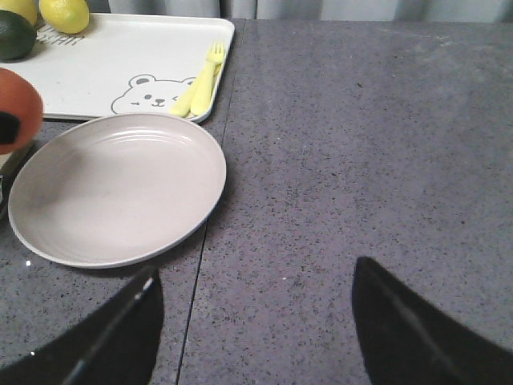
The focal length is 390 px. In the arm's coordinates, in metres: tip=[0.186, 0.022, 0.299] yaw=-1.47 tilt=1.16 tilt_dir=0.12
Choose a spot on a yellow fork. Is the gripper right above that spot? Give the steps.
Yellow fork: at (201, 80)
Going straight down, the gripper lands: below the picture
Gap right in the picture ~ -0.082 m
Gap up in the picture ~ 0.403 m
Picture right, in the arm's axes = (cos(yaw), sin(yaw)) = (cos(-1.47), sin(-1.47)) = (0.101, -0.995)
Picture up, in the arm's axes = (-sin(yaw), cos(yaw)) = (0.995, 0.101)
Move = gap right * picture right + gap up * picture up = -0.082 * (0.101, -0.995) + 0.403 * (0.995, 0.101) = (0.393, 0.122) m
Goal = tip + move = (0.186, 0.022) + (0.393, 0.122) = (0.579, 0.144) m
Length of the move = sqrt(0.393**2 + 0.122**2) = 0.412 m
Lined up (within 0.02 m)? 0.412 >= 0.02, so no
